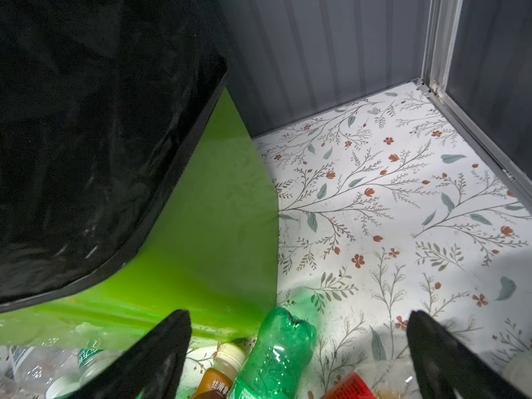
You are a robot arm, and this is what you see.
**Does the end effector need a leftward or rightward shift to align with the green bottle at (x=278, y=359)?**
Confirmed: left.

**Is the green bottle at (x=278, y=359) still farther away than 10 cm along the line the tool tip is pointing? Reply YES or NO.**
NO

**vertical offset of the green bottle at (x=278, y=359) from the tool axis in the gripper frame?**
Go 13.8 cm down.

